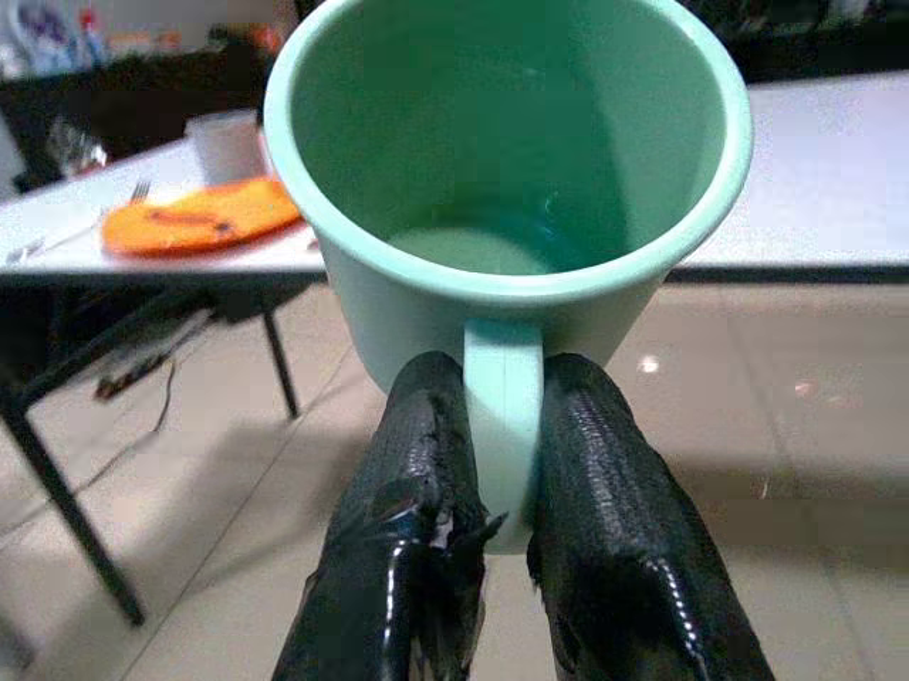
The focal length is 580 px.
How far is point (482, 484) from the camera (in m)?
0.078
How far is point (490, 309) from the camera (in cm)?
8.1
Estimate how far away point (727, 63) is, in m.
0.094
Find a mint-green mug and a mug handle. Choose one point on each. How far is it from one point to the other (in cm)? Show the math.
Mint-green mug: at (503, 166), depth ≈ 15.7 cm
Mug handle: at (503, 351), depth ≈ 8.3 cm
Difference in the image plane ≈ 4.8 cm
Depth difference = 15.7 - 8.3 = 7.4 cm
Straight-line distance = √(difference in the image plane² + depth difference²) = √(4.8² + 7.4²) = 8.8 cm
